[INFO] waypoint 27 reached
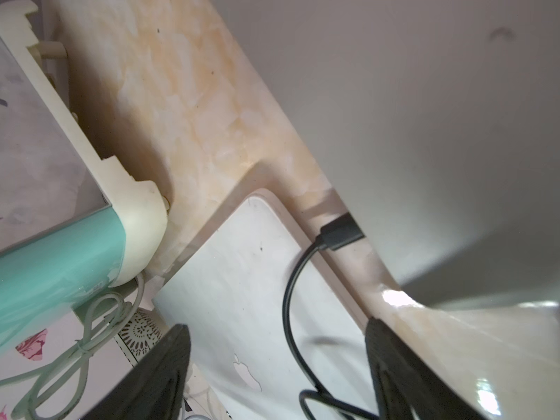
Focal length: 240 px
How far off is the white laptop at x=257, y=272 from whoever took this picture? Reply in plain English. It's 0.14 meters away.
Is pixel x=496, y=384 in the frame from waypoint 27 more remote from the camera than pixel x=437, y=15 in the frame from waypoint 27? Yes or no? Yes.
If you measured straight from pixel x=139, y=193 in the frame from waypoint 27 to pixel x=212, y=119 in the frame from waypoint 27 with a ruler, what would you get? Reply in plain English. Close to 0.07 meters.
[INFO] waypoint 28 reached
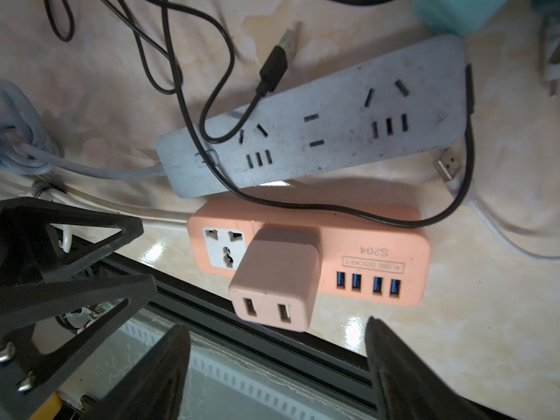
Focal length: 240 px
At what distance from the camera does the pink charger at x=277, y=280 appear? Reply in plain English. It's 0.11 meters away.
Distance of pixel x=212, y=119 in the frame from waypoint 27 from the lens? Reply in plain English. It's about 0.12 meters away.
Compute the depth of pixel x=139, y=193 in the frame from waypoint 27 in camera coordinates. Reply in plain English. 0.15 meters from the camera.
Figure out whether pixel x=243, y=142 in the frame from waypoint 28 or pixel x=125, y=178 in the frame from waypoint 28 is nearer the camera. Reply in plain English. That's pixel x=243, y=142 in the frame from waypoint 28.
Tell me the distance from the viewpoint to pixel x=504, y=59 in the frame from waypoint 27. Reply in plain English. Roughly 0.05 meters from the viewpoint.
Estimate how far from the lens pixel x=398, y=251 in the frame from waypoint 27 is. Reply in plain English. 0.08 meters from the camera.
